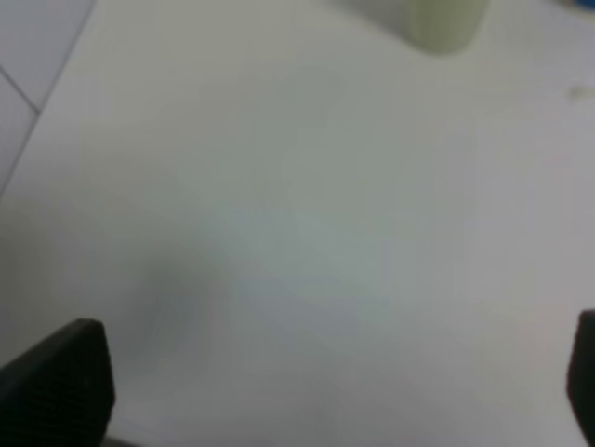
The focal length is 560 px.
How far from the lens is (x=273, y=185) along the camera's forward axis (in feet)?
1.149

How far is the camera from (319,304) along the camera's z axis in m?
0.316

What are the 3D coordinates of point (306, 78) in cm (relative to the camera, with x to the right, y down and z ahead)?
(0.6, -9.5, 38.4)

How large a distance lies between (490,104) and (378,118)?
72 millimetres

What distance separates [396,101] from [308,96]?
0.191ft

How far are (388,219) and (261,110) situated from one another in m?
0.113

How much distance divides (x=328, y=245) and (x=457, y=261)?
0.074 metres

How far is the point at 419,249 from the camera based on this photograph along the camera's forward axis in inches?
12.85

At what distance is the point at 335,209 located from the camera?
0.341 metres

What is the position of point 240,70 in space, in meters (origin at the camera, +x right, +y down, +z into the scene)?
(-0.039, -0.102, 0.391)

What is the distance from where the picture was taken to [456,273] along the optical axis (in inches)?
12.56

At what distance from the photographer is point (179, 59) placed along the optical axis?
39.8 cm

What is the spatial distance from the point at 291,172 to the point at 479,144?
118mm

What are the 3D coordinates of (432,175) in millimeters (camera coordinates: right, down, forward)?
(83, -27, 347)

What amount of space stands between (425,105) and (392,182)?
0.061m

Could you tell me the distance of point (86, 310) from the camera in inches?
12.73

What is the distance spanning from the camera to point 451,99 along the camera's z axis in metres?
0.369

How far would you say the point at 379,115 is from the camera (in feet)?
1.206
